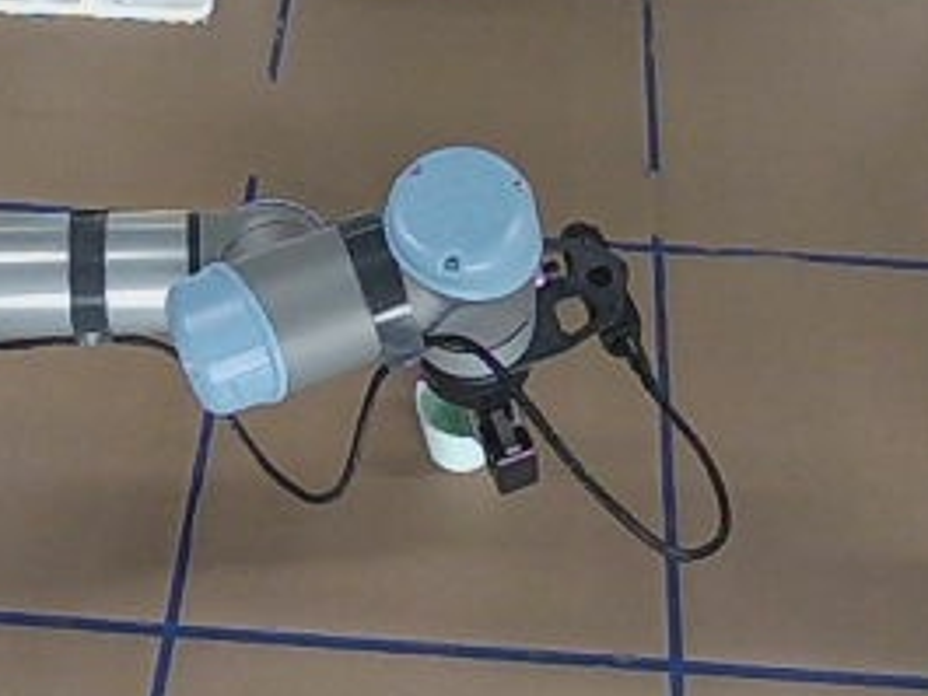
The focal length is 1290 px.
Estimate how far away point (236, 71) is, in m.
1.370
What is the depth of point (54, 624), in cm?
102.5
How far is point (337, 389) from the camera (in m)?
1.148
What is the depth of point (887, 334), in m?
1.187
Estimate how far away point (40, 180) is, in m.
1.283
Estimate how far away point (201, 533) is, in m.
1.071
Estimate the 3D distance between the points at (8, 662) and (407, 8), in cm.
78.7
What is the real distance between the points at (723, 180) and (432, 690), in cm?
58.6
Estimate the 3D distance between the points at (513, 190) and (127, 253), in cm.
24.4
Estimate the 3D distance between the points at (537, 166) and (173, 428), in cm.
44.6
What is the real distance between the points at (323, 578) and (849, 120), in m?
0.722
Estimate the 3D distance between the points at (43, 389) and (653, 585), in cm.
55.2
